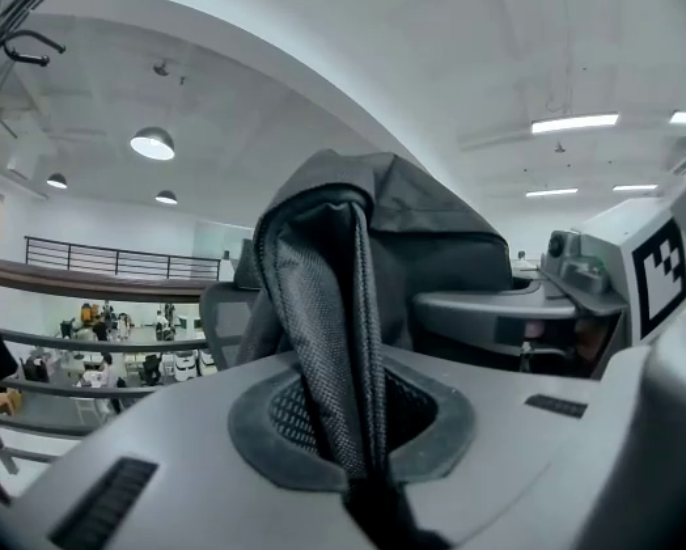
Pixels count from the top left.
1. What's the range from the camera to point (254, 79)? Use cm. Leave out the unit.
168.6
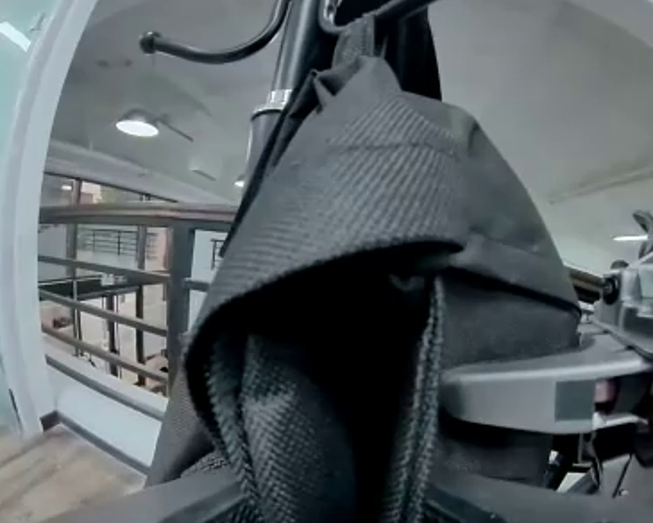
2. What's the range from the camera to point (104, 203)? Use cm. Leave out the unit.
85.3
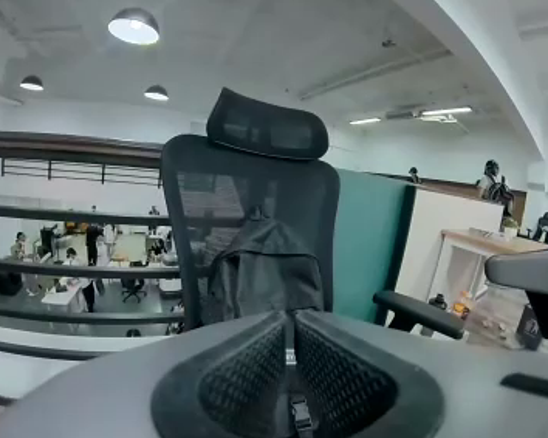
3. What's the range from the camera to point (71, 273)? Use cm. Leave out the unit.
60.9
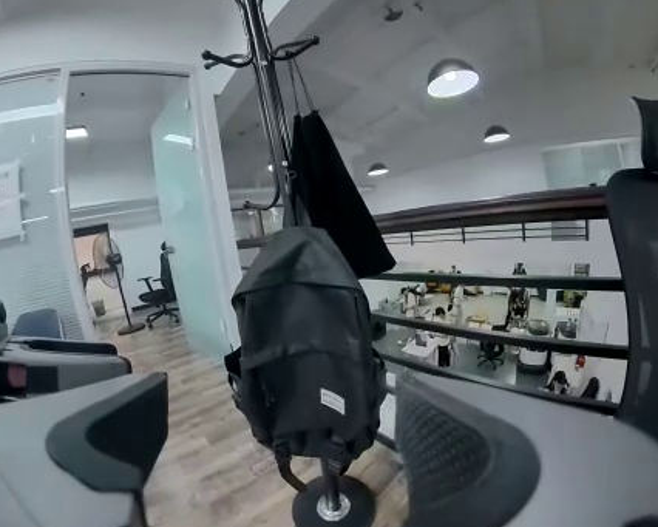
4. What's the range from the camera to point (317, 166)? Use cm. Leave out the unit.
40.1
